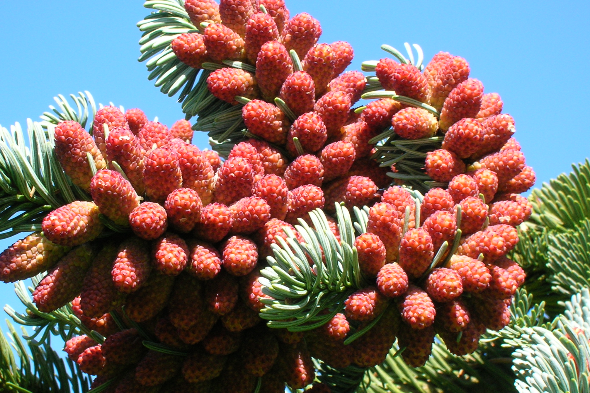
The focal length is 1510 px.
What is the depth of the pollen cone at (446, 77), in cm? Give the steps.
Opposite edges: (466, 61), (430, 102)
Real size ≈ 1.8 cm
Size in pixels = √((466 - 430)² + (102 - 61)²) = 55 px
Depth = focal length × real size / size in pixels = 1510 × 1.8 / 55 = 49.4 cm
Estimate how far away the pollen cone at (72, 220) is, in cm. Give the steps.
Opposite edges: (41, 224), (103, 224)
Real size ≈ 1.8 cm
Size in pixels = 103 - 41 = 62 px
Depth = focal length × real size / size in pixels = 1510 × 1.8 / 62 = 43.8 cm
